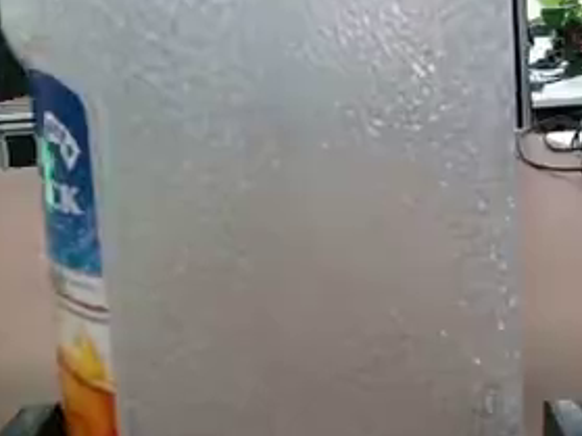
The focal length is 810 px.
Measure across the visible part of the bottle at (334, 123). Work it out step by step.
True span ~ 6.9 cm
Opposite edges: (37, 130), (509, 120)
Span in the image = sqrt((509 - 37)**2 + (130 - 120)**2) = 472 px
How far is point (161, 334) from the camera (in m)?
0.113
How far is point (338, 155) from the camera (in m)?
0.112
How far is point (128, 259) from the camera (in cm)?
11.2
